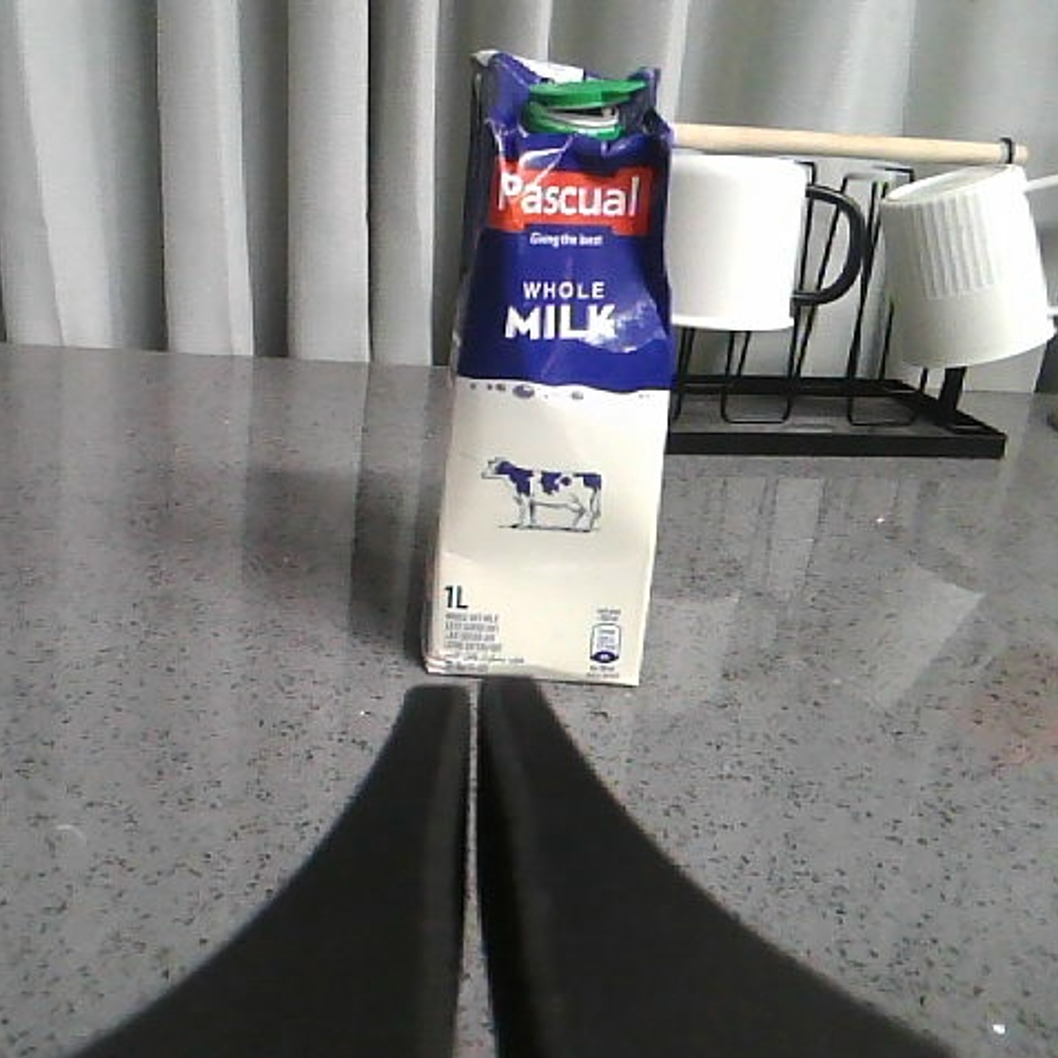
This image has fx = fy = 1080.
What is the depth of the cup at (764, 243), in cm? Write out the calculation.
Actual span ≈ 8.8 cm
Endpoints: (758, 330), (770, 159)
Span in pixels = √((770 − 758)² + (330 − 159)²) = 171 px
Distance = focal length × actual span ÷ span in pixels = 1080 × 8.8 ÷ 171 = 55.6 cm
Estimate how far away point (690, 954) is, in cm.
6.7
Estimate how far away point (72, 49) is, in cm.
68.4
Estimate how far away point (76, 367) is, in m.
0.700
